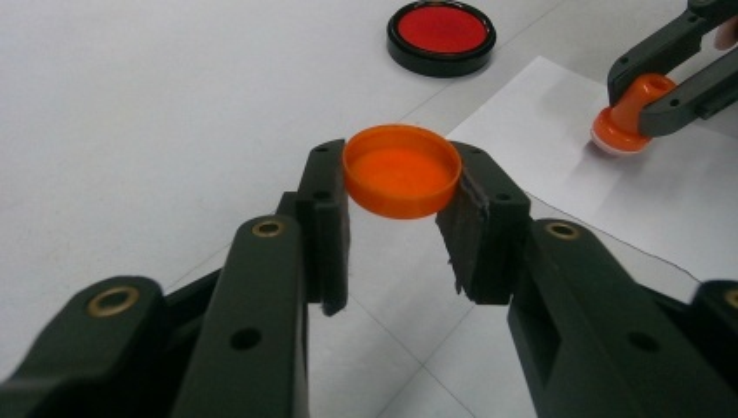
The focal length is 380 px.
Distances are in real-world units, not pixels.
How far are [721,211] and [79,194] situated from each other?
304mm

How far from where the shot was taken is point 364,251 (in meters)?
0.164

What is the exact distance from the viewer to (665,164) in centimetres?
19.2

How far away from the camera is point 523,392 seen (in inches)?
5.20

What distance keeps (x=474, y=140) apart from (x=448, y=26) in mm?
90

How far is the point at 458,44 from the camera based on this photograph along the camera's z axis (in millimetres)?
231

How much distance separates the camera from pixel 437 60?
0.222m

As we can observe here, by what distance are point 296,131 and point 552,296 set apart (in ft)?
0.545

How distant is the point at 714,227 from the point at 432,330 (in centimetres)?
14.1

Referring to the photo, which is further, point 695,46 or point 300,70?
point 300,70

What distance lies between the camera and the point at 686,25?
16.4 cm

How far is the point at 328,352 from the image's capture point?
0.140 meters

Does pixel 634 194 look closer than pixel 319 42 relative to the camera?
Yes

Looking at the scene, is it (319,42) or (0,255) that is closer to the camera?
(0,255)

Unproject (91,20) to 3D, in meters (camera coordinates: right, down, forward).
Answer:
(-0.196, -0.134, 0.264)

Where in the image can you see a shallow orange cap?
[401,166]

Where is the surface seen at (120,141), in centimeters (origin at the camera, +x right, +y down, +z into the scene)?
(-13.1, -3.6, 19.9)

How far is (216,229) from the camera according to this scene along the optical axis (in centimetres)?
16.9

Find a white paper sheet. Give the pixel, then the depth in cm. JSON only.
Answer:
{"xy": [611, 199], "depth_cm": 18.0}
